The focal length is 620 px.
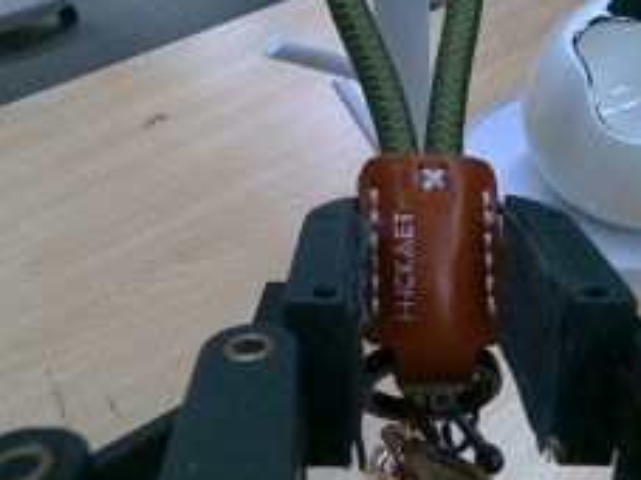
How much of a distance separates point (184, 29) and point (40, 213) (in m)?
1.454

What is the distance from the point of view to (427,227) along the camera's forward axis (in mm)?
93

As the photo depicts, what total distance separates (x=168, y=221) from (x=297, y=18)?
0.261m

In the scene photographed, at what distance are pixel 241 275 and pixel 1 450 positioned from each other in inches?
11.07

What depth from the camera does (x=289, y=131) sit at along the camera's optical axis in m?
0.429

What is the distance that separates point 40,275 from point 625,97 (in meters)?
0.350

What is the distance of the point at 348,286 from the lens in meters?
0.079

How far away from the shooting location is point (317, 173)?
0.396 meters

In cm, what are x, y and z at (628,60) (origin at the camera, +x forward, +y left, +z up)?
(33.3, -17.6, 10.3)

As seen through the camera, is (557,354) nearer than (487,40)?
Yes

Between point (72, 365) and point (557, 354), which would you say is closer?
point (557, 354)

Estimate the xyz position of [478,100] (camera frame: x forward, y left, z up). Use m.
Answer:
(0.435, -0.115, 0.102)

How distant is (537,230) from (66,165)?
0.399 m

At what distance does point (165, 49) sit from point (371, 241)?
1.587 ft

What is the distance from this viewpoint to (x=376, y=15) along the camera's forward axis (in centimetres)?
20.8

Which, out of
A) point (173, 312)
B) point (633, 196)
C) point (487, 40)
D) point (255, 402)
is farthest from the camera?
point (487, 40)

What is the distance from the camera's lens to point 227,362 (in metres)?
0.070

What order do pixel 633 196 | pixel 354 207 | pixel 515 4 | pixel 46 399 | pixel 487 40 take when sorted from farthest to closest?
1. pixel 515 4
2. pixel 487 40
3. pixel 46 399
4. pixel 633 196
5. pixel 354 207

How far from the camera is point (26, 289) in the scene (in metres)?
0.353

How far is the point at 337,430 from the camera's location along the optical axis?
0.260ft

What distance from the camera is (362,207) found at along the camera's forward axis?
9.9 centimetres

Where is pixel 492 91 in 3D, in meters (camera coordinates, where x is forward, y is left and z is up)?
(0.440, -0.128, 0.110)

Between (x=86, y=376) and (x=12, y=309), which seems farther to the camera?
(x=12, y=309)
